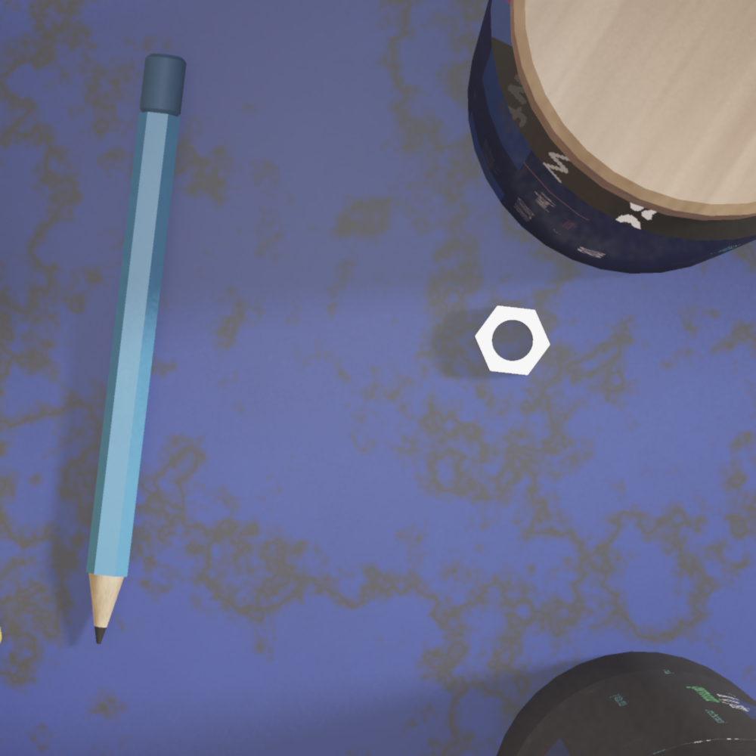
what's the real distance the nut at (532, 328) to the pencil at (134, 332)
(in cm) Leave out the unit. 9.8
what's the real distance point (689, 37) to point (168, 168)
(in cm) Leave out the unit. 17.6
what's the real distance point (590, 600) to point (261, 69)
(in cm) Leave out the unit. 15.7
what's the real distance point (429, 549) to point (165, 94)
(in cm) Leave out the unit. 13.1
Give me the depth of the pencil at (134, 332). (in cm) Leave out the unit. 56.9
What's the depth to point (689, 37)? (in cm) Leave out the unit. 43.5
